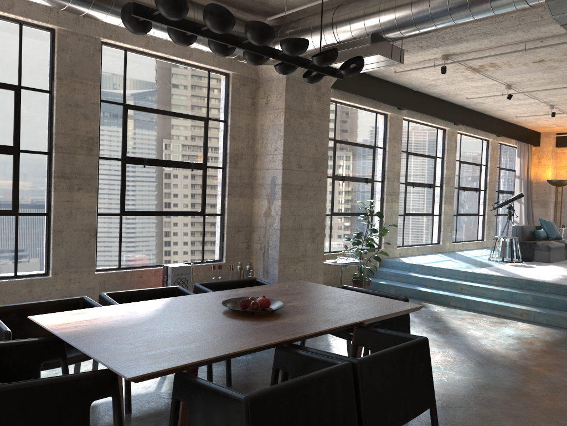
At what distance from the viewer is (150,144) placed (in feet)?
19.2

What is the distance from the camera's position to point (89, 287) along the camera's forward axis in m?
5.35

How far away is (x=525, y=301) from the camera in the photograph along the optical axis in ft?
22.8

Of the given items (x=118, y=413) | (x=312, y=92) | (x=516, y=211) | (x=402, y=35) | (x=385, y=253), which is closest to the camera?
(x=118, y=413)

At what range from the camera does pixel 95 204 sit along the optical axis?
17.5 feet

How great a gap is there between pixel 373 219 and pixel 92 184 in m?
5.32

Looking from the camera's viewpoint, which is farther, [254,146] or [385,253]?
[385,253]

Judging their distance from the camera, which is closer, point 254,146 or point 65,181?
point 65,181

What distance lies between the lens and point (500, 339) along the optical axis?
566 centimetres

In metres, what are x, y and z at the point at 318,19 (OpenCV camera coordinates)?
(0.38, -2.12, 5.39)

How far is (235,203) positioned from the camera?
670 cm

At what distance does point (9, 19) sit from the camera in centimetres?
471

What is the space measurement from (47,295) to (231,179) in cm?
267

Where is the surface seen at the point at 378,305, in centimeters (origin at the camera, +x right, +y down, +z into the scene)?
(71, 69, 368)

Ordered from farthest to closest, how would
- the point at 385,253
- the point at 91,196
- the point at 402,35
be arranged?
the point at 385,253 → the point at 91,196 → the point at 402,35

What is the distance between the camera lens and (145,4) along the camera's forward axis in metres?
4.84

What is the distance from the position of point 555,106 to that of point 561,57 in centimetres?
391

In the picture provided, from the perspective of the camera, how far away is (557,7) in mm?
3809

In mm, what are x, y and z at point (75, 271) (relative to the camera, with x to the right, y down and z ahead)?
(-2215, 622, 5231)

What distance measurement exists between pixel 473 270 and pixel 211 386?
6.73m

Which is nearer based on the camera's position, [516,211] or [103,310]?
[103,310]

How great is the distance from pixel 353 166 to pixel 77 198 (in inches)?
191

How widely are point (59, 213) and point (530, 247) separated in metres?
8.55
